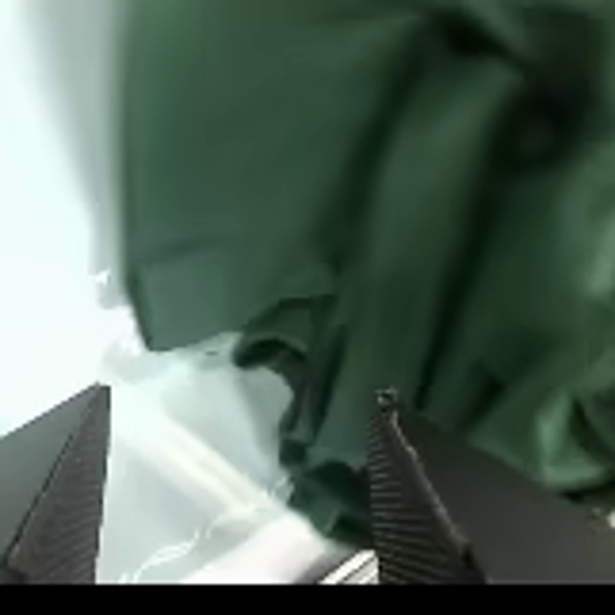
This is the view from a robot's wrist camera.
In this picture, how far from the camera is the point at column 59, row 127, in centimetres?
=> 24.4 centimetres
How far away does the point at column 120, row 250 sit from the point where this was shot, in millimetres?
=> 275 millimetres
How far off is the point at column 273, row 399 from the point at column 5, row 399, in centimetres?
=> 12.0 centimetres
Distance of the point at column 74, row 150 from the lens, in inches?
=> 9.8 inches
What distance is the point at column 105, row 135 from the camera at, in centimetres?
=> 25.5 centimetres
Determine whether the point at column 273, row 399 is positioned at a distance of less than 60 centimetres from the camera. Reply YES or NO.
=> YES
